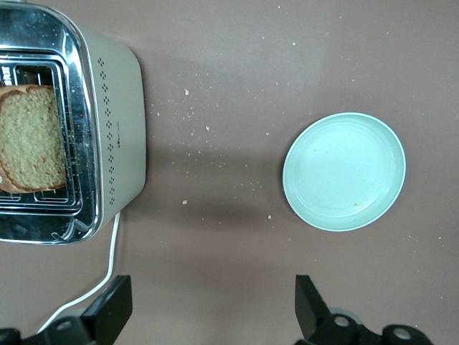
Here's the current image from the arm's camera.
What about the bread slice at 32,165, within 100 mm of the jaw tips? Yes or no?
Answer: No.
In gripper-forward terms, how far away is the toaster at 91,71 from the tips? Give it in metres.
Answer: 0.128 m.
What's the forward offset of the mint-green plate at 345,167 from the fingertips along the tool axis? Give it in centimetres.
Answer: 30.9 cm.
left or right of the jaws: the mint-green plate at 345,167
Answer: Right.
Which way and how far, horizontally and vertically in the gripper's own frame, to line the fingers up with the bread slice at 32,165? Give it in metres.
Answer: Left by 0.188 m, then up by 0.062 m.
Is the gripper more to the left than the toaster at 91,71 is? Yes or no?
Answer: No.
